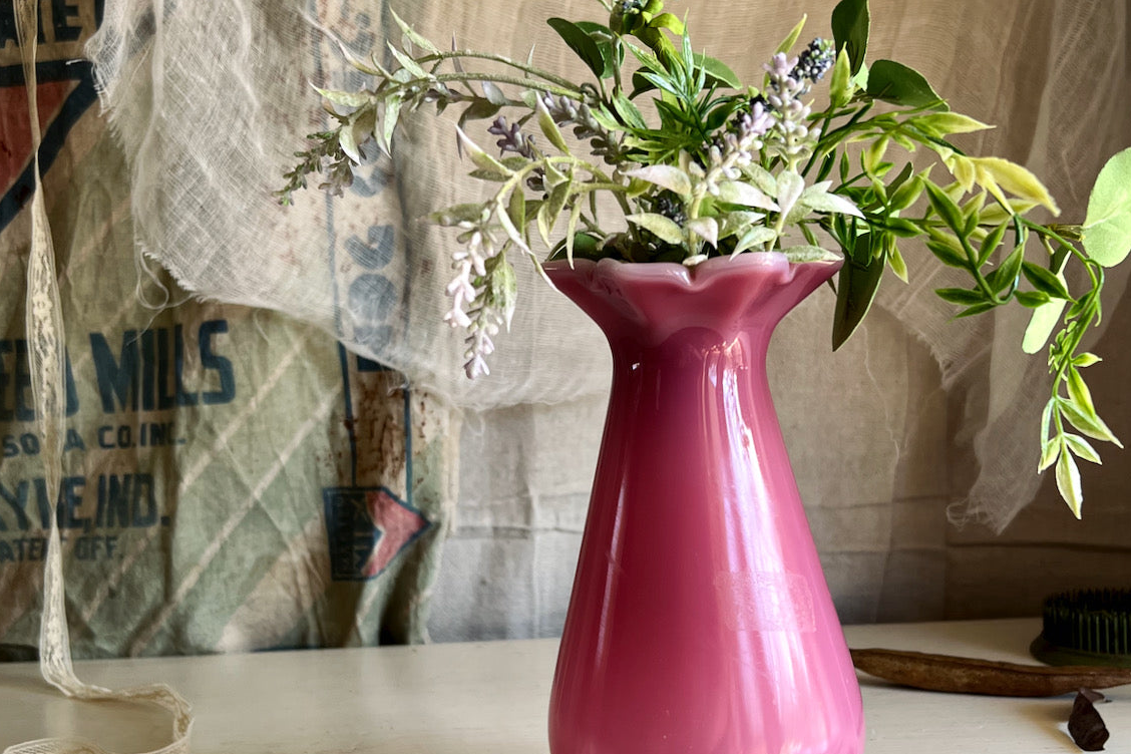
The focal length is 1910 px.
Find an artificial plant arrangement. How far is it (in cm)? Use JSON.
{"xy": [742, 160], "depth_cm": 62.1}
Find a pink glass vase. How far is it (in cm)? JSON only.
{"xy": [702, 592], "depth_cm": 67.0}
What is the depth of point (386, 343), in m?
1.005
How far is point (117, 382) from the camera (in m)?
1.036
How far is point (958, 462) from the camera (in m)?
1.068
